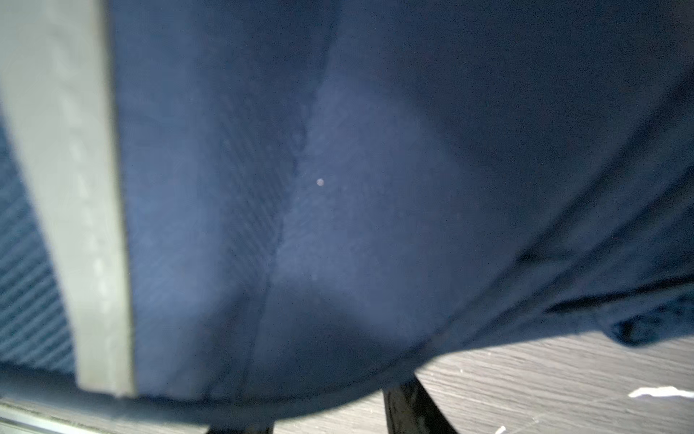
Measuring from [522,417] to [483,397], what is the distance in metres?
0.03

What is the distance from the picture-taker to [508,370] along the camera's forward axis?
0.14 meters

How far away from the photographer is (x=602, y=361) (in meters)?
0.13

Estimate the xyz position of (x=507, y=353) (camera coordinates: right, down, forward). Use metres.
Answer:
(0.099, 0.073, 0.139)

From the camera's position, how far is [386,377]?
3.13 inches

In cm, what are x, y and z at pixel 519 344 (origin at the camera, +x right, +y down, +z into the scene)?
(10.4, 6.7, 13.6)

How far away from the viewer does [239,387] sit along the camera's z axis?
0.214 feet

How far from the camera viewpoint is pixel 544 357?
0.451 feet

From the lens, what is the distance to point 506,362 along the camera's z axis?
141mm

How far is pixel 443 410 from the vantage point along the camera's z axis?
157 millimetres

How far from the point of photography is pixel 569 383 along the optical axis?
5.53 inches

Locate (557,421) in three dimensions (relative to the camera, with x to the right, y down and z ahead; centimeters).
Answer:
(13.7, 11.7, 14.9)

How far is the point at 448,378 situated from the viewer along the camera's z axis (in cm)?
14.9
